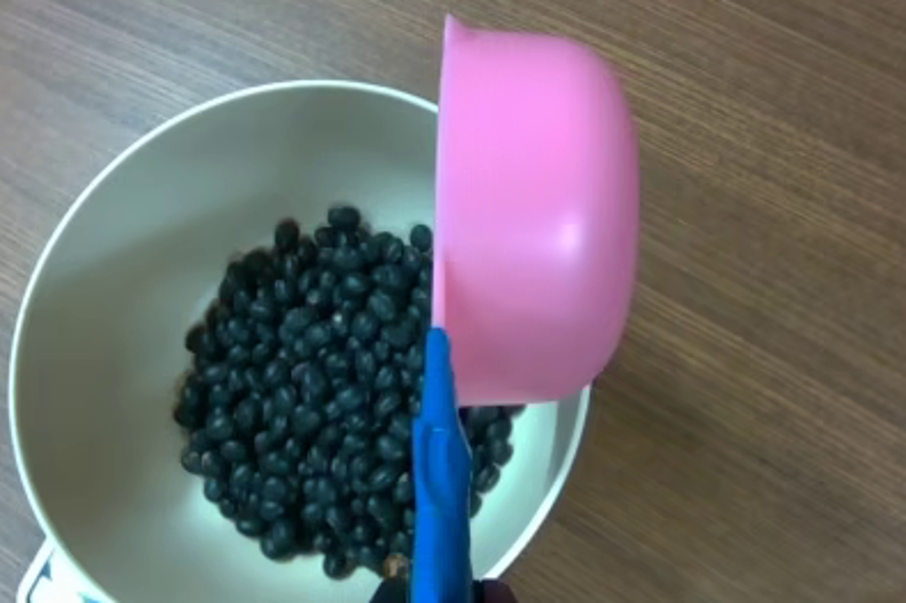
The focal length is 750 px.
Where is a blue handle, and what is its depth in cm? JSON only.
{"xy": [439, 439], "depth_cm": 8.9}
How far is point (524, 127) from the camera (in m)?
0.131
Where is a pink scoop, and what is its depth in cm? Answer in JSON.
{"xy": [535, 129], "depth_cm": 13.1}
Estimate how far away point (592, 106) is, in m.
0.134
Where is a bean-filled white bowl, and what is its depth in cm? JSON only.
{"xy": [290, 147], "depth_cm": 25.0}
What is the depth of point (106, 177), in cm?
22.5
